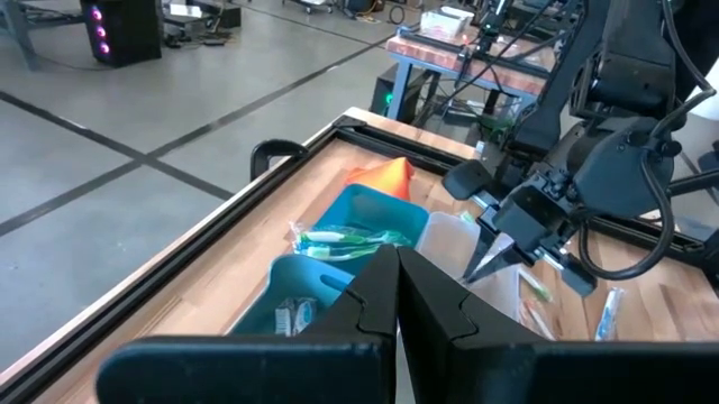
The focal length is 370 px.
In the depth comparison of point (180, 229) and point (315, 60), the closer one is point (180, 229).
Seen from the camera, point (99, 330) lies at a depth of 0.35 m.
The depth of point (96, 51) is 2.86 m.
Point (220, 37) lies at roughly 3.90 m from the camera.
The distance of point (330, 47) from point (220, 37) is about 1.24 m.
